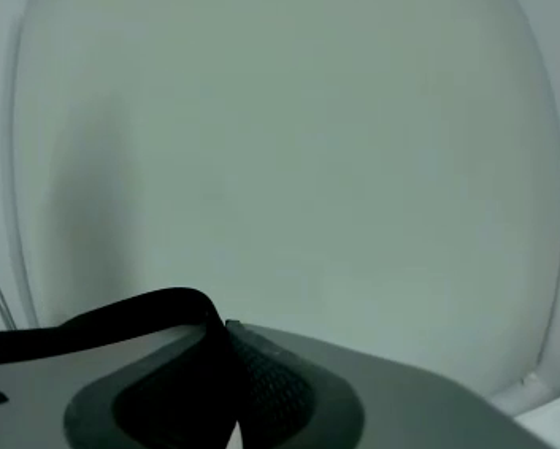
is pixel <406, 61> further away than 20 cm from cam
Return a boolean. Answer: true
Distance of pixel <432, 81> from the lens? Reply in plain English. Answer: Pixel <432, 81> is at a depth of 38.2 cm.
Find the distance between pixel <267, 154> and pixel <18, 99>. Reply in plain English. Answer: The distance from pixel <267, 154> to pixel <18, 99> is 75.7 cm.
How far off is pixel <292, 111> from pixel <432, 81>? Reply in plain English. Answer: The segment joining pixel <432, 81> and pixel <292, 111> has a length of 27.4 cm.
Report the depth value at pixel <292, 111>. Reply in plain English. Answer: In camera coordinates, pixel <292, 111> has a depth of 39.3 cm.
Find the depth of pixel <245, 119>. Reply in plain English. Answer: Pixel <245, 119> has a depth from the camera of 39.4 cm.
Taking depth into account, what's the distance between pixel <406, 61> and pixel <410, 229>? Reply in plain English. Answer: As the crow flies, pixel <406, 61> to pixel <410, 229> is 30.4 cm.
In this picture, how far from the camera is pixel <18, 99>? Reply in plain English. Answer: The range from the camera to pixel <18, 99> is 37.5 cm.
